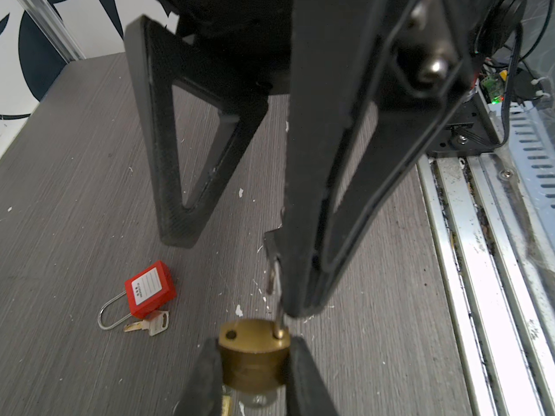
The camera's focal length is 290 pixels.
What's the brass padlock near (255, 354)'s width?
1.9 cm.

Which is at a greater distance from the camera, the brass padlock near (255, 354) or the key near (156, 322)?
The key.

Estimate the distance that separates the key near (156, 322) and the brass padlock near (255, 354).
26.4 cm.

